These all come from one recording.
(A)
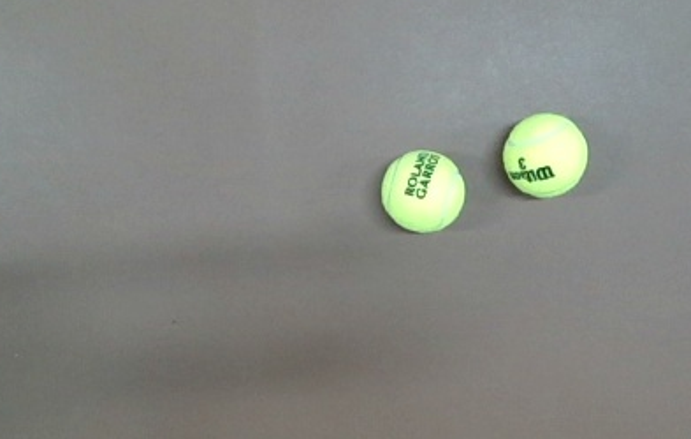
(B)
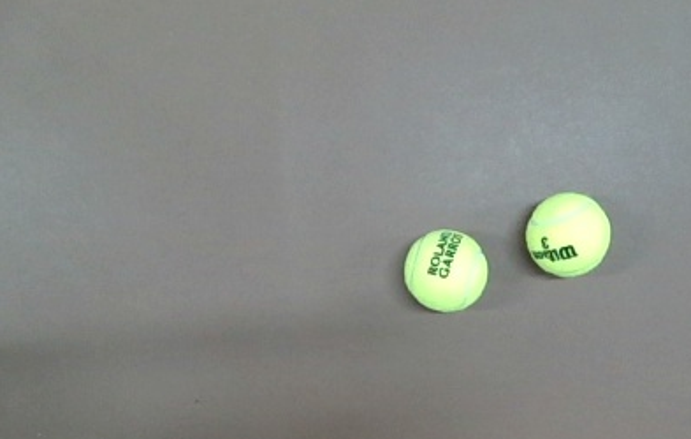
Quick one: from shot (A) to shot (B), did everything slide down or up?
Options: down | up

down

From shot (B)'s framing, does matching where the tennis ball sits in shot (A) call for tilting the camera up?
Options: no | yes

no

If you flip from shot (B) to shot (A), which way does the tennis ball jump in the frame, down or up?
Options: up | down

up

